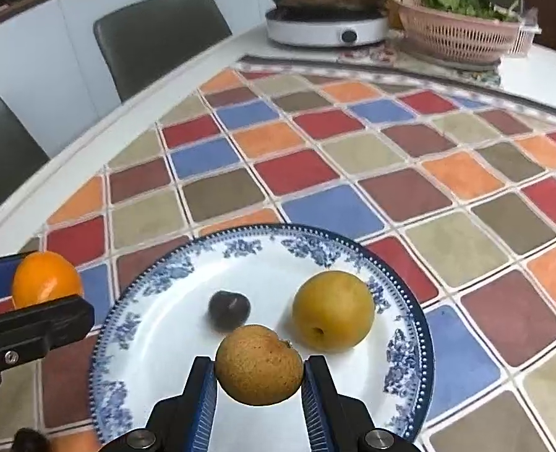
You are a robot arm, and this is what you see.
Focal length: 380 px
The z-distance from the camera to the point at (440,84) is 0.523 meters.
The point at (490,446) is at a depth of 0.169 meters.
The depth of the point at (394,38) is 0.725 meters.
The 3D distance between the point at (346,249) and the point at (509,430) comes to 0.170 meters.
The depth of the point at (461,70) exceeds that of the point at (477,281) by 0.318 meters.
Measured in 3D, the distance from the point at (461,70) to the point at (490,446) is 0.603 meters.
Comparing the point at (509,430) and the point at (346,249), the smaller distance from the camera belongs to the point at (509,430).
